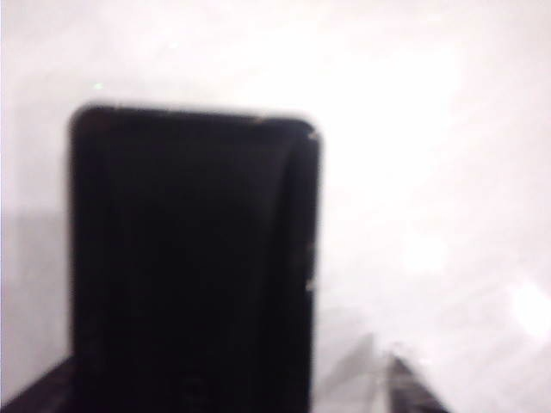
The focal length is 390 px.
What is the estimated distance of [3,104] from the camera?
0.458 feet
